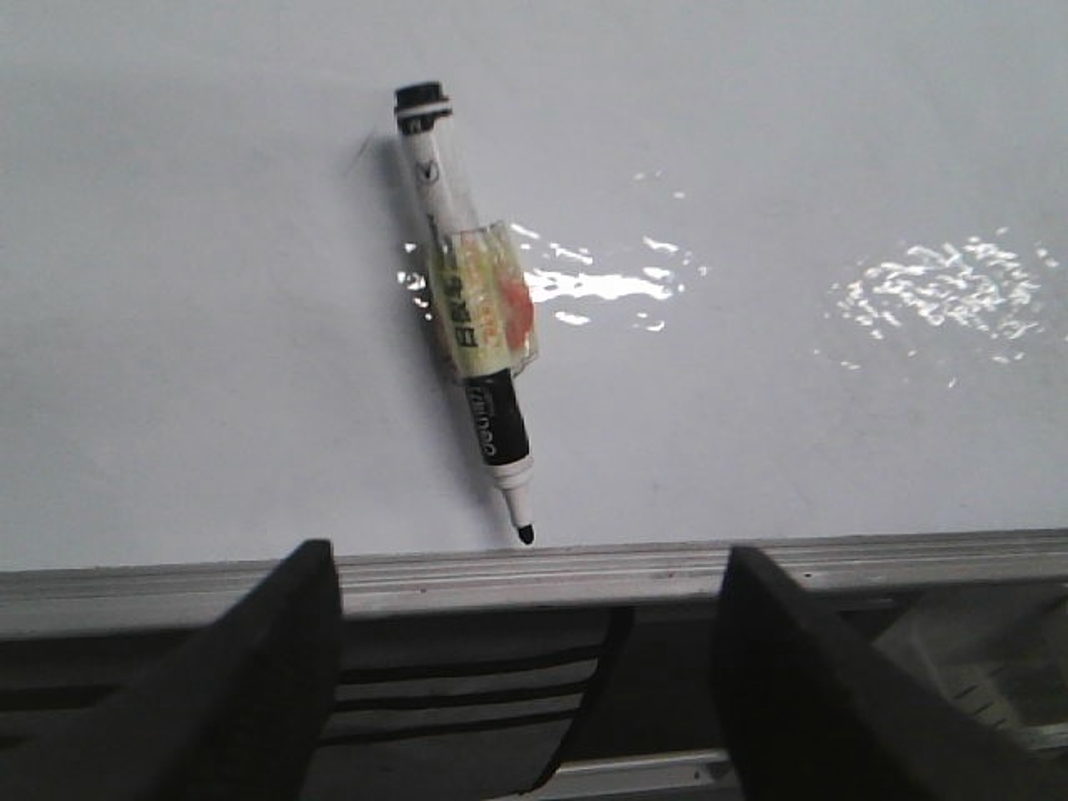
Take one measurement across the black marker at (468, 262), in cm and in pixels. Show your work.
Actual size ≈ 13.3 cm
Edges: (432, 83), (526, 542)
Size in the image = sqrt((526 - 432)^2 + (542 - 83)^2) = 469 px
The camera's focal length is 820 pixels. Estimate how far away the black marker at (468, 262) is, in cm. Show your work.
Distance from the camera = focal length * actual size / size in the image = 820 * 13.3 / 469 = 23.3 cm
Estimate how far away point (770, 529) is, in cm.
28.6
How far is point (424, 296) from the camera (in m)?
0.247
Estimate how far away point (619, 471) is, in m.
0.269
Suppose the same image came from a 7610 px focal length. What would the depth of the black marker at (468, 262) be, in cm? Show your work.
Distance from the camera = focal length * actual size / size in the image = 7610 * 13.3 / 469 = 215.8 cm
